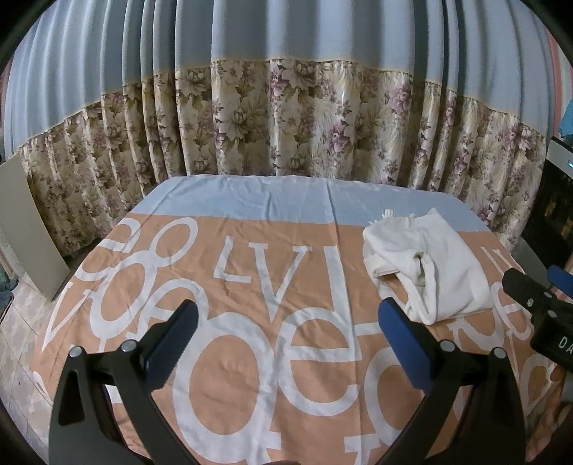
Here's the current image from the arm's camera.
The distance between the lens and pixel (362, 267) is 349 millimetres.
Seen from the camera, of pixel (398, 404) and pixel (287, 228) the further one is pixel (287, 228).
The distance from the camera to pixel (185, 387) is 184 millimetres.
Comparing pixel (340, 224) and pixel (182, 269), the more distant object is pixel (340, 224).
